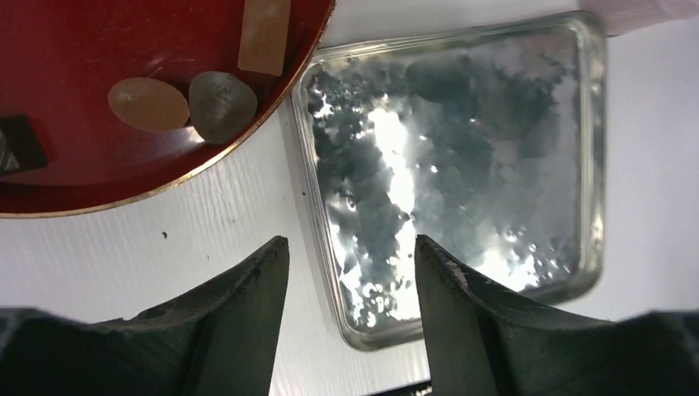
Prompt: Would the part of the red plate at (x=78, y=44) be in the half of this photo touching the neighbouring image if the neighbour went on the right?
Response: no

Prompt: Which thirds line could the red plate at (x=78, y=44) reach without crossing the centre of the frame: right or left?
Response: left

